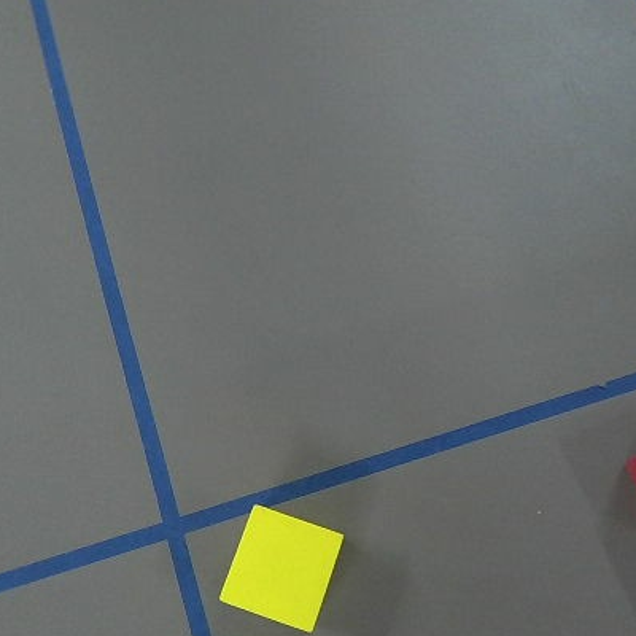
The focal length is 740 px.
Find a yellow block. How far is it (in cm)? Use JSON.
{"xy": [283, 563], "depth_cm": 38.1}
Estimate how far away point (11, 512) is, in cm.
43.0
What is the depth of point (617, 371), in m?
0.46
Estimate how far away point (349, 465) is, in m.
0.44
